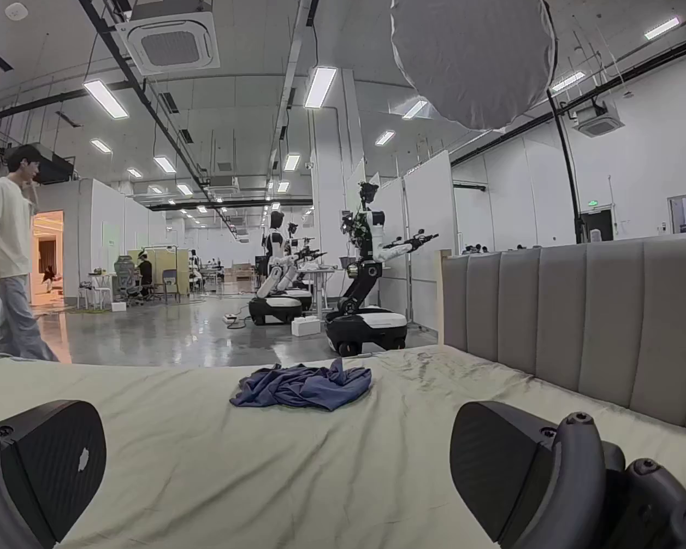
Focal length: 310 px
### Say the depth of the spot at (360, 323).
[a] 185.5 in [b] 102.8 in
b

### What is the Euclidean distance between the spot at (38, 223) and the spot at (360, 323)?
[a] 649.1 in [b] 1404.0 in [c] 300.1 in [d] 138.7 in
c

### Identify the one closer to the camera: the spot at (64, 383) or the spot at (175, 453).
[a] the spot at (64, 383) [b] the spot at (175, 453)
b

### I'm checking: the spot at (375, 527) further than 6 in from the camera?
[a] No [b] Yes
b

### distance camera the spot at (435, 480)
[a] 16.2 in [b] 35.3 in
a

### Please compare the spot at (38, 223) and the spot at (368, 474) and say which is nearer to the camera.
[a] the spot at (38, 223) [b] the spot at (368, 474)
b

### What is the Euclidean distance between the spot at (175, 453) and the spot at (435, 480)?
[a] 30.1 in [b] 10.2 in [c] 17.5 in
c

